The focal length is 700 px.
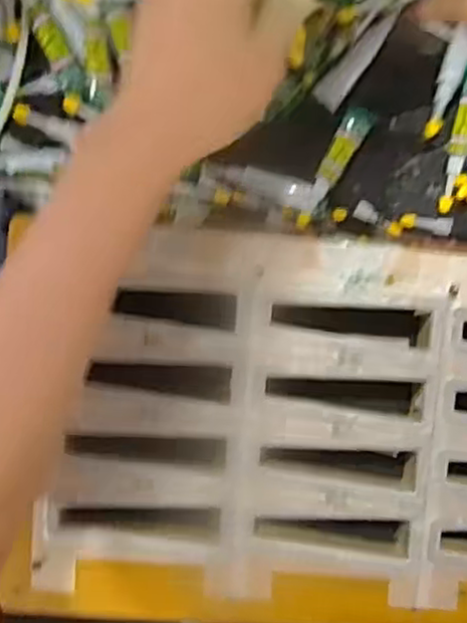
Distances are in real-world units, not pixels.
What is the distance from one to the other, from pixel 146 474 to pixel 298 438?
9.0cm

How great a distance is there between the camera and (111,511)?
39.6 cm

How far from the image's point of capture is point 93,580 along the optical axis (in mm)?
393

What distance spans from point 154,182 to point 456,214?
0.213 metres

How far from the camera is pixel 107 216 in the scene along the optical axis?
11.64 inches

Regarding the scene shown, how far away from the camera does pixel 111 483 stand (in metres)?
0.394

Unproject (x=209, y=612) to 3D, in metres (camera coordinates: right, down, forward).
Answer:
(-0.015, 0.176, 0.391)

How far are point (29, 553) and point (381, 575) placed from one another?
20.5 cm

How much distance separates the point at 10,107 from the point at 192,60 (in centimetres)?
16.8

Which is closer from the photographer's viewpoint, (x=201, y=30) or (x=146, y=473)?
(x=201, y=30)

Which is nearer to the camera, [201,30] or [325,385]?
[201,30]

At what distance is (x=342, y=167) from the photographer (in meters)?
0.424

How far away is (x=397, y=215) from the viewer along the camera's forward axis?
0.429 meters

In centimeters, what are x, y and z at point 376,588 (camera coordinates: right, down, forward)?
(8.4, 16.3, 39.0)

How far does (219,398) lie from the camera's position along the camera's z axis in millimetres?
396

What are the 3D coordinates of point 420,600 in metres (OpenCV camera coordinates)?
(0.110, 0.171, 0.387)

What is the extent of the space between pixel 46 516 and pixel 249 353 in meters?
0.148

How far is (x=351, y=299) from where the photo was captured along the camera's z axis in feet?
1.294

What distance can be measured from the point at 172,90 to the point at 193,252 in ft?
0.378

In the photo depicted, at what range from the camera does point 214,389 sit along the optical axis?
0.397 meters
